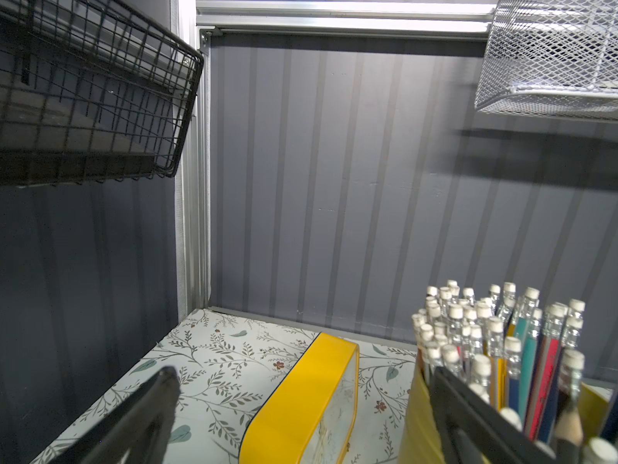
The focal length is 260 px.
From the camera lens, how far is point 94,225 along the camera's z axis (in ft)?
0.99

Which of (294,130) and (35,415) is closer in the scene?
(35,415)

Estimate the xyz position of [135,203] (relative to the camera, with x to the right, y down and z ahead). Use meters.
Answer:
(-0.244, -0.038, 0.358)

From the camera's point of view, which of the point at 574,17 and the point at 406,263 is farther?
the point at 406,263

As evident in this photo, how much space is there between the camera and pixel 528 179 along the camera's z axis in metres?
0.40

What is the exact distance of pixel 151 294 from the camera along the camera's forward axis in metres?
0.41

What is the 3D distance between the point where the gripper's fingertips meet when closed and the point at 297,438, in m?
0.11

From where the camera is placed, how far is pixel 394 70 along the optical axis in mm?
389

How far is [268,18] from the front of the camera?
378 millimetres

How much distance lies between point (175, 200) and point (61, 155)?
34.1 centimetres

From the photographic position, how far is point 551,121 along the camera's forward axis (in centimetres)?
37.5

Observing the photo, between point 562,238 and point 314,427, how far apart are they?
1.504ft

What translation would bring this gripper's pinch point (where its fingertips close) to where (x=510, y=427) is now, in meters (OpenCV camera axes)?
(0.053, -0.004, -0.028)

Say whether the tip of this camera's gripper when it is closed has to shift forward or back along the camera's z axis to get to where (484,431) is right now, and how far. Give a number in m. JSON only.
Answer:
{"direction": "back", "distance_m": 0.027}

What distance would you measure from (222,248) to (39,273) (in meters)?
0.27

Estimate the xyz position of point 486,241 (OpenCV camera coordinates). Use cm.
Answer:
(28.4, 1.4, 42.4)

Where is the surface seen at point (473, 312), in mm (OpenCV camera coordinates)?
(98, 45, 157)

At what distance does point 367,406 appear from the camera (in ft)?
1.06

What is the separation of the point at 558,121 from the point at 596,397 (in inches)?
14.31

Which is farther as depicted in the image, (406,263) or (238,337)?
(406,263)

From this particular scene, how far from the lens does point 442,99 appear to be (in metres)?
0.39

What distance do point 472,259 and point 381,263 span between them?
0.14 m

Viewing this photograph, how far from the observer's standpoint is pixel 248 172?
0.46 metres

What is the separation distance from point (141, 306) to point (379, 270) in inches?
15.33

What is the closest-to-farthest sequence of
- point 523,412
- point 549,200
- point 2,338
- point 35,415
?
point 523,412 → point 2,338 → point 35,415 → point 549,200

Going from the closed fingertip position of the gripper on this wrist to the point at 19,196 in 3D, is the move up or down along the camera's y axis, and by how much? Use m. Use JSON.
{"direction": "up", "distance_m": 0.080}

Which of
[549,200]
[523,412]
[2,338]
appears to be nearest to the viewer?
[523,412]
